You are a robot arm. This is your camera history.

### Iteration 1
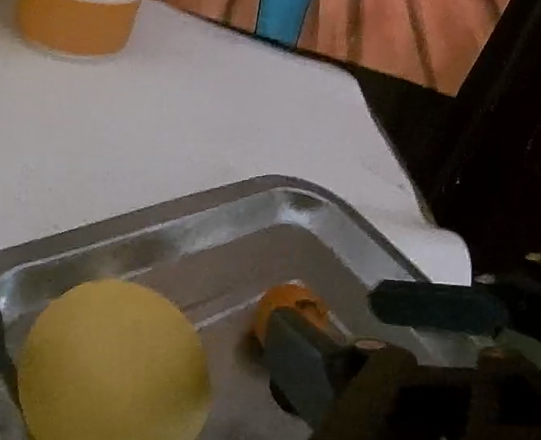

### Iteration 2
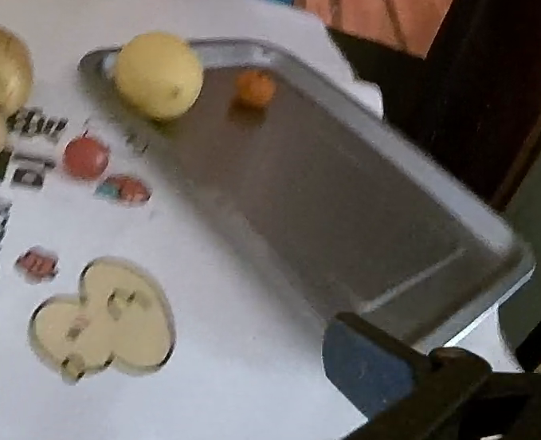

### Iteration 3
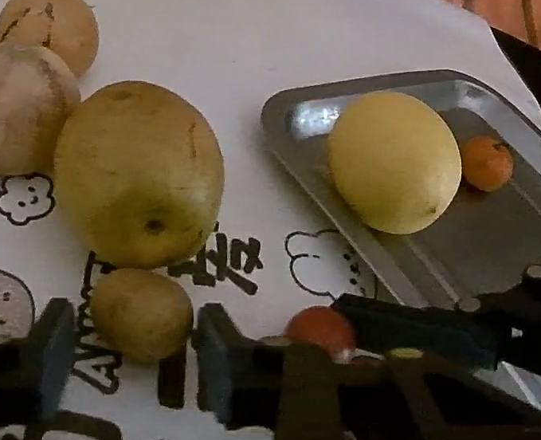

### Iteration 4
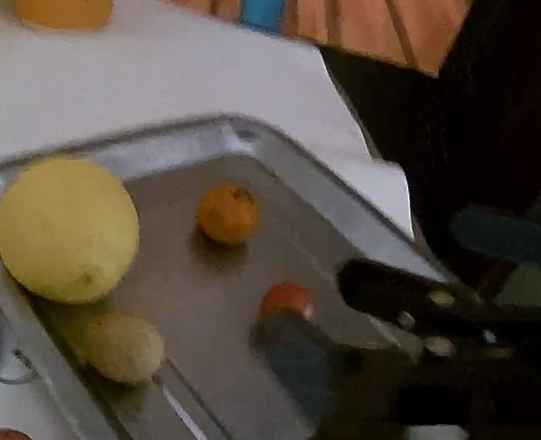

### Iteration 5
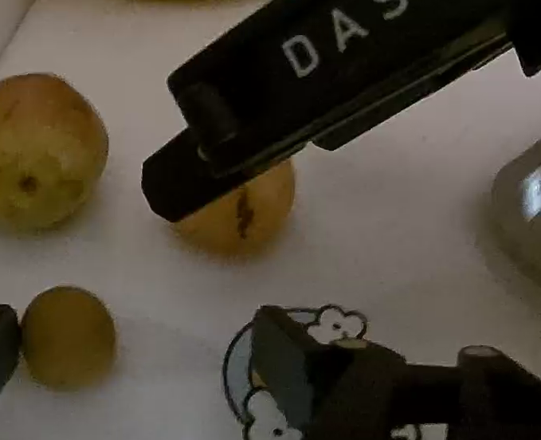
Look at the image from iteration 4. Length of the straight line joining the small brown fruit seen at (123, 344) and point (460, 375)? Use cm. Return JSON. {"value_cm": 13.6}
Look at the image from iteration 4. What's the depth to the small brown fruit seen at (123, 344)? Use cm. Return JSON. {"value_cm": 20.1}
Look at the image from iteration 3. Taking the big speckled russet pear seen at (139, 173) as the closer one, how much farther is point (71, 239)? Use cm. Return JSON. {"value_cm": 2.9}
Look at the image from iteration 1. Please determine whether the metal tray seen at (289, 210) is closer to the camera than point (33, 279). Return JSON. {"value": false}
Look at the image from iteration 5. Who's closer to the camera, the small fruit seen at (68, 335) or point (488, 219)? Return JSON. {"value": "small fruit seen at (68, 335)"}
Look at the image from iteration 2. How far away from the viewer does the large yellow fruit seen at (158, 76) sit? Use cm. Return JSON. {"value_cm": 34.5}
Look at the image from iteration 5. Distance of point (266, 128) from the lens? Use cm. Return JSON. {"value_cm": 8.9}
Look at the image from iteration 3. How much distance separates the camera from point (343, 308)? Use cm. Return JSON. {"value_cm": 19.0}
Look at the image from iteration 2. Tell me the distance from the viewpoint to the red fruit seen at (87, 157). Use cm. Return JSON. {"value_cm": 29.6}
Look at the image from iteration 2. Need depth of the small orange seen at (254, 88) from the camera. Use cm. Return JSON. {"value_cm": 42.0}
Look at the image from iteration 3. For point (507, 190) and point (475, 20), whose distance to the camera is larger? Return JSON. {"value": "point (475, 20)"}
